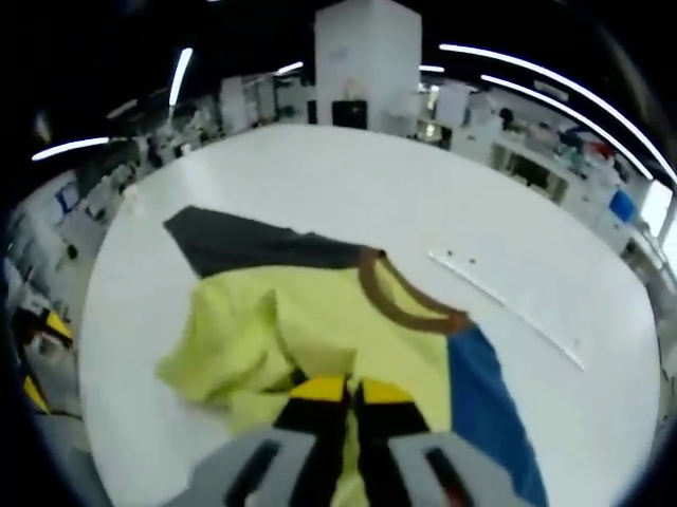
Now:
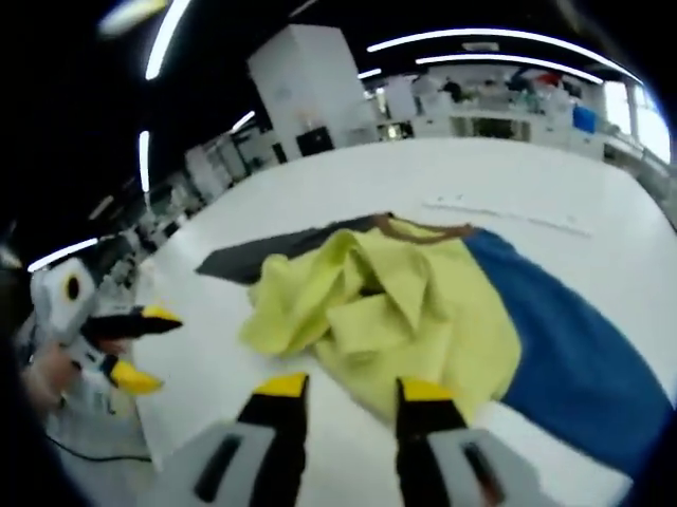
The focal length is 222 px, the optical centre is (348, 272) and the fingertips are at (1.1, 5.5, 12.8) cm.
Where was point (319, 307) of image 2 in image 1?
[241, 376]
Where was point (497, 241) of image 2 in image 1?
[486, 353]
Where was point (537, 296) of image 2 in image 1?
[493, 444]
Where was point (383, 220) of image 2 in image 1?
[370, 260]
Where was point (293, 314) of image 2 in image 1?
[217, 364]
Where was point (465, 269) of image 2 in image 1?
[437, 382]
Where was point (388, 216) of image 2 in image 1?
[379, 254]
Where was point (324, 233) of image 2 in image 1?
[295, 247]
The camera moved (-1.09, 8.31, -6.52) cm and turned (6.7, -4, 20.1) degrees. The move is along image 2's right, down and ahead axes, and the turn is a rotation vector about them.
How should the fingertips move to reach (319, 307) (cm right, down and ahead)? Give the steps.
Same point in image 1: (241, 376)
Lens distortion: too large to triangulate
Depth by eye ≈ 19.2 cm
Right of the camera = (x - centre x) × depth / focal length = (319 - 348) × 19.2 / 222 = -2.5 cm
Down from the camera = (y - centre y) × depth / focal length = (307 - 272) × 19.2 / 222 = 3.0 cm
From the fingertips = (right, down, depth) - fingertips = (-2.5, 3.0, 19.2) - (1.1, 5.5, 12.8) = (-3.6, -2.5, 6.4) cm
Between the fingers? no
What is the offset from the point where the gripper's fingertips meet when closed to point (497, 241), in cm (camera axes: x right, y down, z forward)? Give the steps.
Same point in image 1: (486, 353)
Lens distortion: too large to triangulate
Depth by eye ≈ 22.0 cm
Right of the camera ≈ 17.8 cm
Down from the camera ≈ -3.7 cm
From the fingertips = (right, down, depth) - fingertips = (17.8, -3.7, 22.0) - (1.1, 5.5, 12.8) = (16.7, -9.2, 9.2) cm
Between the fingers? no
